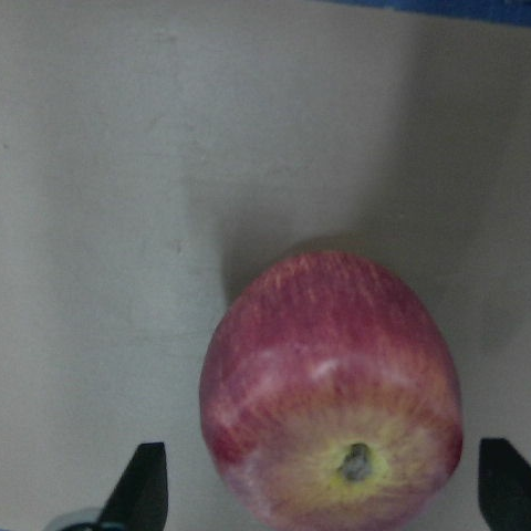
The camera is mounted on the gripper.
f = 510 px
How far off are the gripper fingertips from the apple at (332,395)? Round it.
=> 2 in
